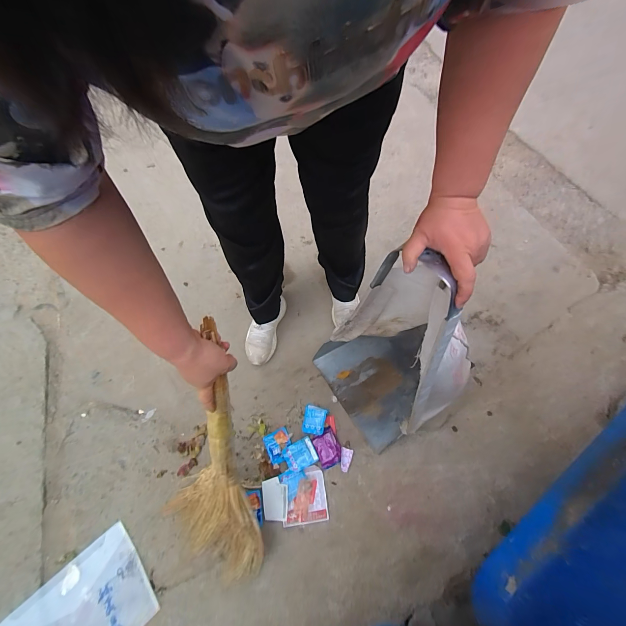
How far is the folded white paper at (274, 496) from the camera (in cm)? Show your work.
Endpoints: (273, 477), (276, 522)
Real size ≈ 11.7 cm
Apparent size = √((276 − 273)² + (522 − 477)²) = 45 px
Focal length ≈ 300 px
Distance = focal length × real size / apparent size = 300 × 11.7 / 45 = 78.0 cm
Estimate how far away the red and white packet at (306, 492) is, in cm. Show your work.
Endpoints: (308, 468), (308, 524)
Real size ≈ 14.7 cm
Apparent size = 524 − 468 = 56 px
Distance = focal length × real size / apparent size = 300 × 14.7 / 56 = 78.8 cm
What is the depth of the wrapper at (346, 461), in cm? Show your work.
Endpoints: (347, 447), (345, 472)
Real size ≈ 6.8 cm
Apparent size = √((347 − 345)² + (472 − 447)²) = 25 px
Distance = focal length × real size / apparent size = 300 × 6.8 / 25 = 81.6 cm
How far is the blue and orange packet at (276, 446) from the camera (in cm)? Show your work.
Endpoints: (270, 433), (284, 461)
Real size ≈ 8.8 cm
Apparent size = √((284 − 270)² + (461 − 433)²) = 31 px
Distance = focal length × real size / apparent size = 300 × 8.8 / 31 = 85.2 cm
